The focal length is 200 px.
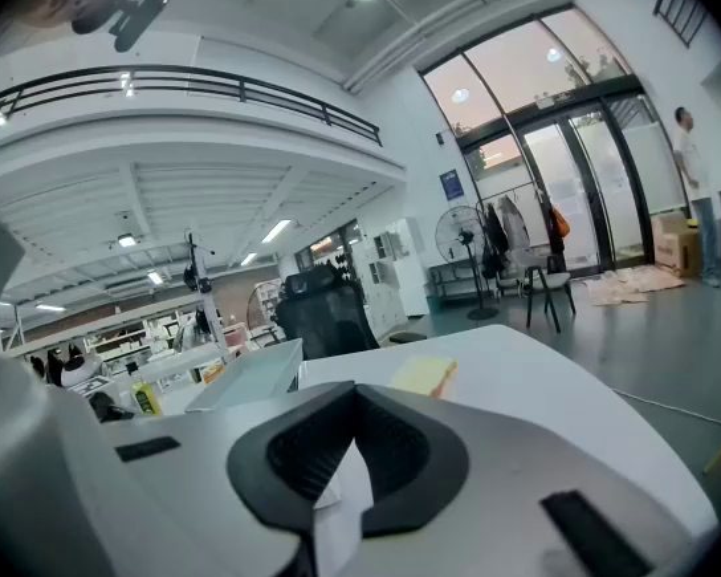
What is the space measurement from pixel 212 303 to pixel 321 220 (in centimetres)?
435.5

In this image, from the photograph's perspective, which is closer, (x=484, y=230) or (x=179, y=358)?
(x=179, y=358)

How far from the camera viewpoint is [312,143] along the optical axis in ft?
6.34

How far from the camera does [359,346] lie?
111.8 cm

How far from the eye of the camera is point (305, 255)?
537.4cm

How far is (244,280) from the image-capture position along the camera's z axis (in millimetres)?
4898

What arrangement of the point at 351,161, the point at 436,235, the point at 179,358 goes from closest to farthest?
the point at 179,358
the point at 351,161
the point at 436,235

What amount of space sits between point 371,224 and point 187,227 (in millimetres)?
3639

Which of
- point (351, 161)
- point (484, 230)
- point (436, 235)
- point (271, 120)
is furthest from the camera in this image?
point (436, 235)

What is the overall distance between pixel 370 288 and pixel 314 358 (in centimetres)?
300.6

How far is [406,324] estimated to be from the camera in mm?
3514

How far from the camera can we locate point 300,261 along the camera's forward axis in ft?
17.47

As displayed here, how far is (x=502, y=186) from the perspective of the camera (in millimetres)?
2576

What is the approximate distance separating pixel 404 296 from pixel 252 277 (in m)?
4.07

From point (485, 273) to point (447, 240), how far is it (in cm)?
81.9

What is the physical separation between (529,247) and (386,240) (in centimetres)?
231.5

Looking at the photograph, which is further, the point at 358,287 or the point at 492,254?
the point at 492,254

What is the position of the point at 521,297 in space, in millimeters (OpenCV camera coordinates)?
(2303, 148, 2427)

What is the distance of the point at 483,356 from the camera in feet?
1.32

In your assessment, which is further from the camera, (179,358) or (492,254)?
(492,254)

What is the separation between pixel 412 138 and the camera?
3.06 metres

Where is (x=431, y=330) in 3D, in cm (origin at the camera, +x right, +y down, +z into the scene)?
(94.2, 56.5, 255.3)

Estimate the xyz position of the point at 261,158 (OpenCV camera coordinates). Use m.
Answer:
(-1.015, -1.343, 1.695)
